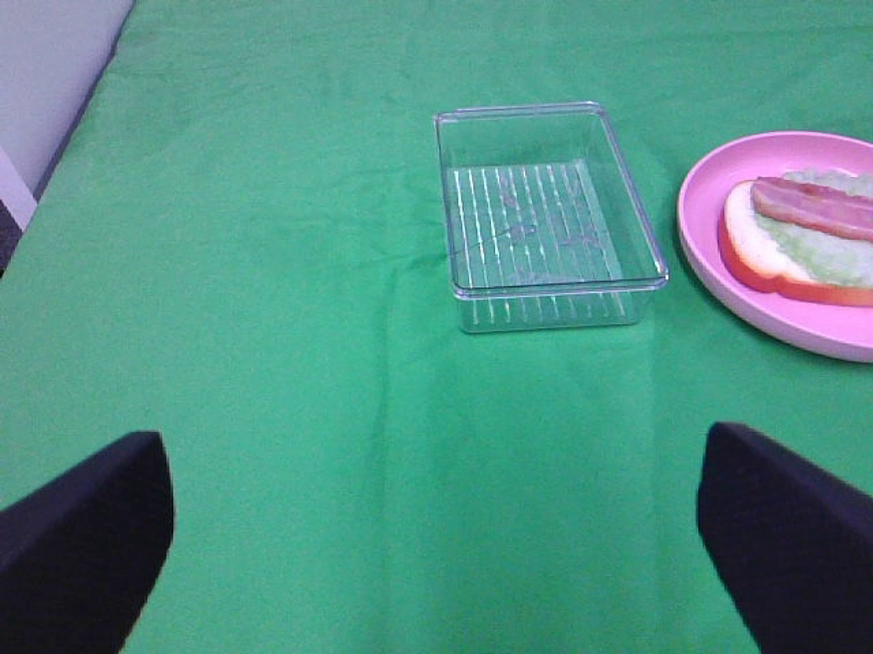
Am I to the right of the plate at 838,333, meaning I should slide left?
Nope.
Along the approach direction, how far is the plate at 838,333 past the fingertips? Answer in millimetres.
294 millimetres.
